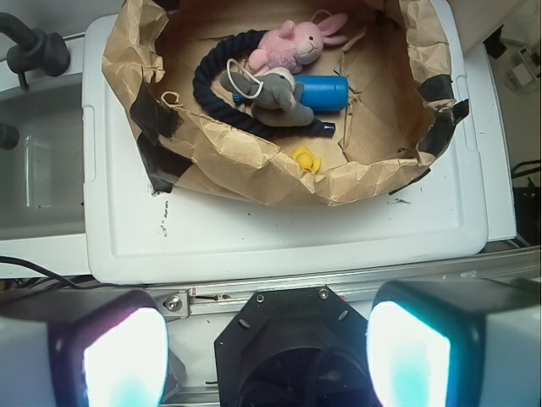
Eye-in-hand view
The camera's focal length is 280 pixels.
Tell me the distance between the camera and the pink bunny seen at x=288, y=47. 26.6 cm
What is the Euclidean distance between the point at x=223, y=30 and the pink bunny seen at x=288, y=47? 7.5 cm
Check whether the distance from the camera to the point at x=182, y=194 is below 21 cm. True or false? False
